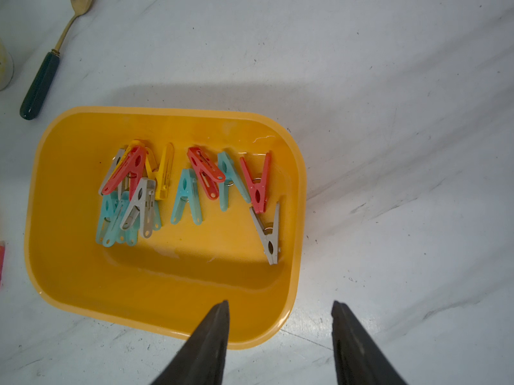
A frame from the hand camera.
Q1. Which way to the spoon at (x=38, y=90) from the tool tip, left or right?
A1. Left.

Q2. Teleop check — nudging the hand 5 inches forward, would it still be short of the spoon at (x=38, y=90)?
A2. Yes.

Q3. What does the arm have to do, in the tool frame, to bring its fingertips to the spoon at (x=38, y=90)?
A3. Left 12.0 inches; up 2.9 inches; forward 8.9 inches.

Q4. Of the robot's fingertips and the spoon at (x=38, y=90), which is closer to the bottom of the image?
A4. The robot's fingertips.

